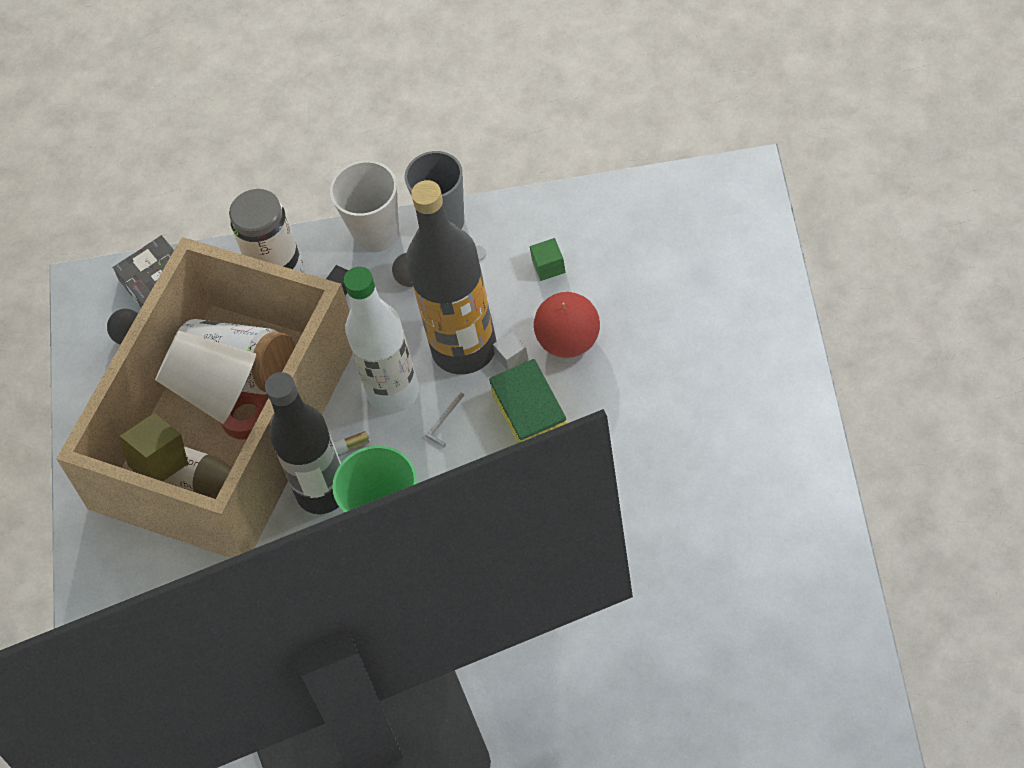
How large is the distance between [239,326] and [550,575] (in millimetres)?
543

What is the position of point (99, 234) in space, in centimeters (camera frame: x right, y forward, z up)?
(-72.6, 371.2, 26.3)

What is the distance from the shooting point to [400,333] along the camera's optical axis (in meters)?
2.267

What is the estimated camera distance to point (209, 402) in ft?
7.347

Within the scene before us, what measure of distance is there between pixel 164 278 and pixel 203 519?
29.5 centimetres

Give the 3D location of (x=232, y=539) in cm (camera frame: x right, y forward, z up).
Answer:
(-29.7, 224.4, -16.6)

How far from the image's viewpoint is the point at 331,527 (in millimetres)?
1770

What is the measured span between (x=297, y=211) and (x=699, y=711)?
69.25 inches

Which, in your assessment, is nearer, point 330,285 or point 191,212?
point 330,285

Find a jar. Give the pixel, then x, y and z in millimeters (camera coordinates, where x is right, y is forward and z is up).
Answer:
[264,229], at (-277, 2360, 173)

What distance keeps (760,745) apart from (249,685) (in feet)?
1.742

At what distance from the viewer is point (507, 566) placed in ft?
6.403

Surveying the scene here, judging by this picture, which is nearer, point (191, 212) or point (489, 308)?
point (489, 308)

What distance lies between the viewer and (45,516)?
3.435m

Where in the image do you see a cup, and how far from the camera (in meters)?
[367, 204], 2.490 meters

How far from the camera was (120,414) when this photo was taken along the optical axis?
7.639 feet

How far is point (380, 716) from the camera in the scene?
204.9cm

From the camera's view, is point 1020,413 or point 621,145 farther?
point 621,145

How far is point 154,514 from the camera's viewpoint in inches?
89.55
